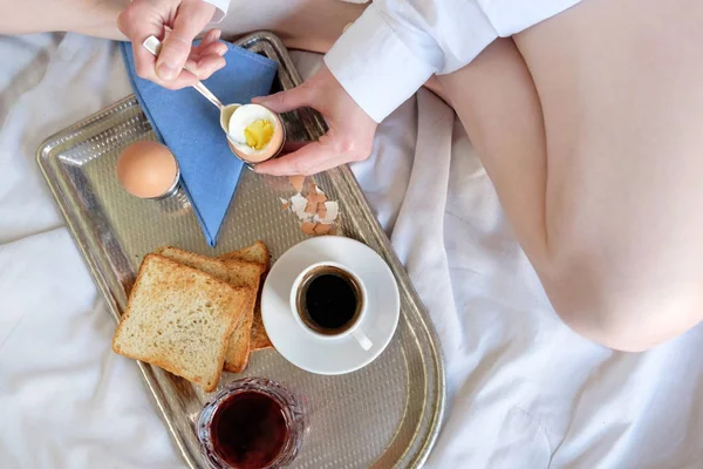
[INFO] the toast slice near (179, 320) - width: 9.3 centimetres.
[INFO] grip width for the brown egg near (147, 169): 4.7 centimetres.
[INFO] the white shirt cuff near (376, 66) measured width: 7.3 centimetres.
